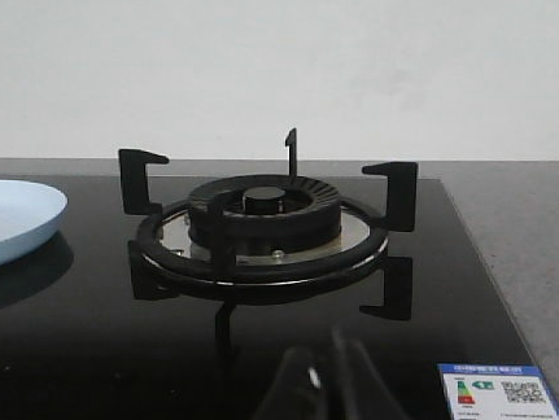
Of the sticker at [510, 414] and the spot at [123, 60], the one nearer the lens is the sticker at [510, 414].
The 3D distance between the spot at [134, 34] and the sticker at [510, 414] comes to 582mm.
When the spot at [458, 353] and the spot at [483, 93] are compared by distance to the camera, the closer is the spot at [458, 353].
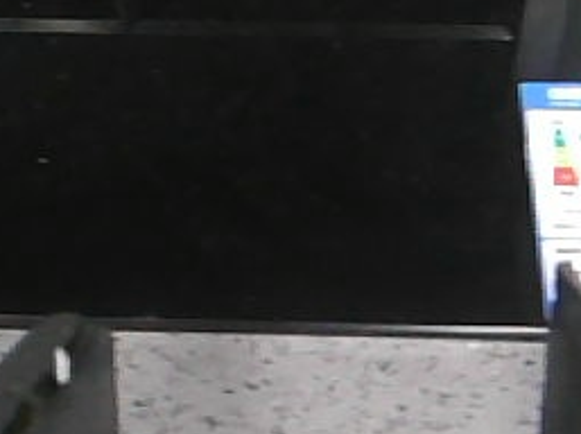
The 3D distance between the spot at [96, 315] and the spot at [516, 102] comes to 116mm.
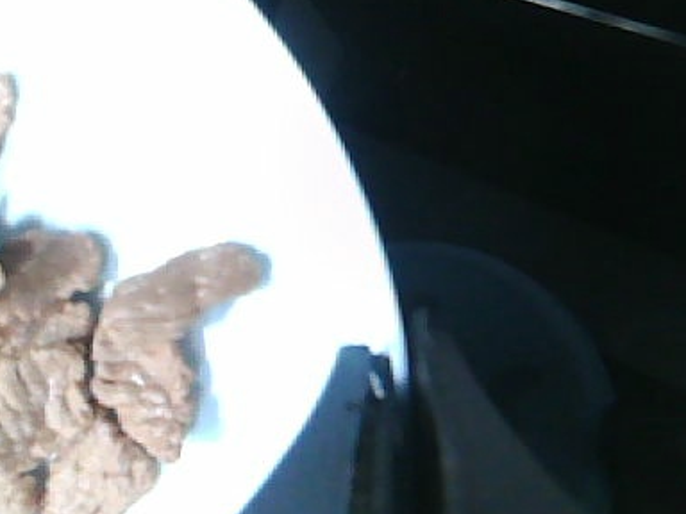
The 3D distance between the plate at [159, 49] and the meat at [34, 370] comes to 54mm.
